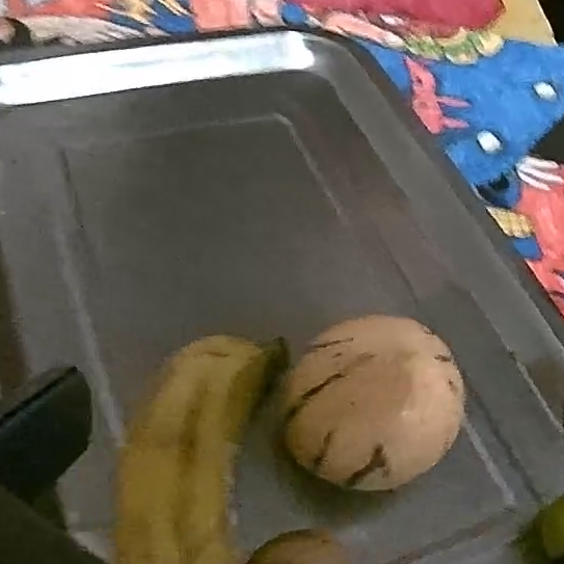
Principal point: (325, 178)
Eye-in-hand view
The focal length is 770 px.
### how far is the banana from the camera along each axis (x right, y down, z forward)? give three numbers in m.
-0.037, 0.069, 0.188

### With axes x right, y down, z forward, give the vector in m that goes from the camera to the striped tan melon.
0.013, 0.058, 0.203

